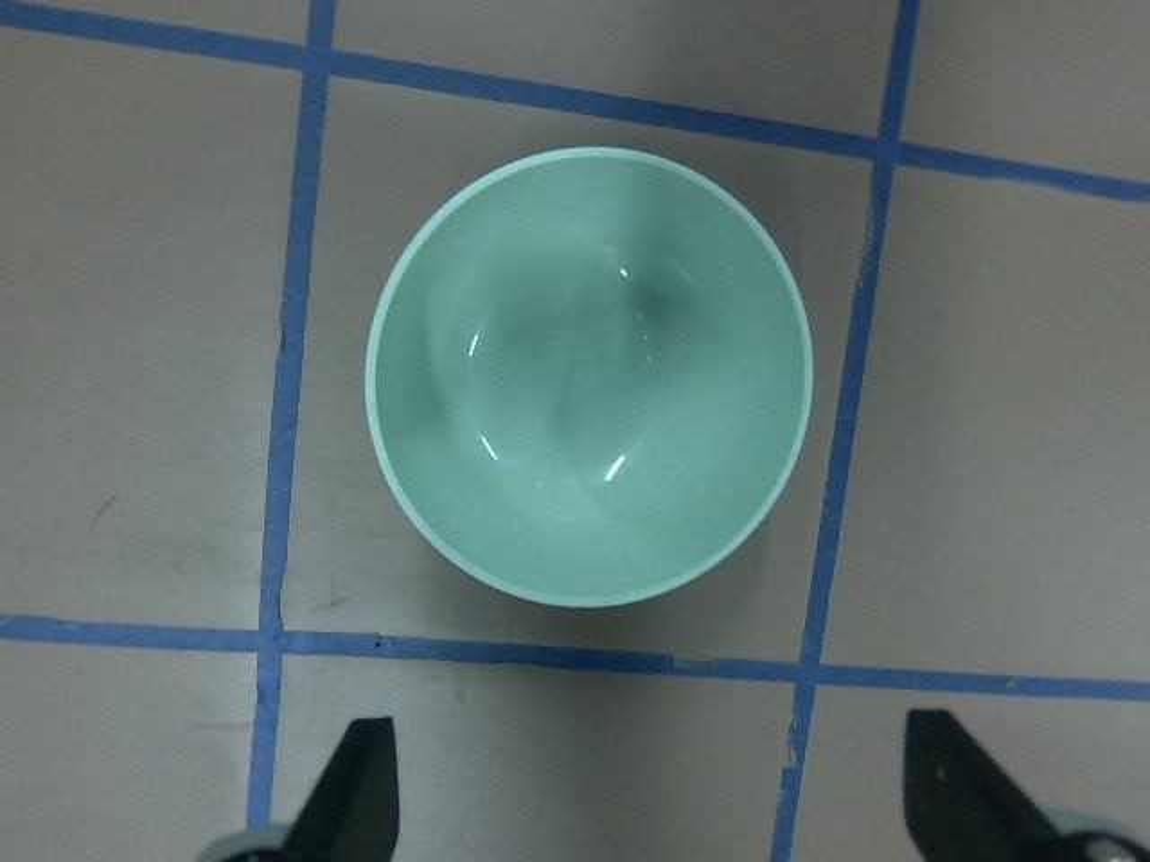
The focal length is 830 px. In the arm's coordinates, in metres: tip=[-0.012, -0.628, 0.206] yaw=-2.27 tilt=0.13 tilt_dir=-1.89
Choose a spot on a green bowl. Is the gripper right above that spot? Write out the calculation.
Green bowl: pixel (592, 369)
Spot straight below the gripper: (570, 573)
Offset right in the image ≈ 0.017 m
Offset up in the image ≈ 0.073 m
Image right, in the arm's axes = (cos(yaw), sin(yaw)) = (cos(-2.27), sin(-2.27)) = (-0.644, -0.765)
Image up, in the arm's axes = (-sin(yaw), cos(yaw)) = (0.765, -0.644)
Move = offset right × image right + offset up × image up = 0.017 × (-0.644, -0.765) + 0.073 × (0.765, -0.644) = (0.045, -0.060) m
Goal = tip + move = (-0.012, -0.628) + (0.045, -0.060) = (0.033, -0.688) m
Distance to move = √(0.045² + (-0.060)²) = 0.075 m
Lined up (within 0.02 m)? 0.075 ≥ 0.02, so no
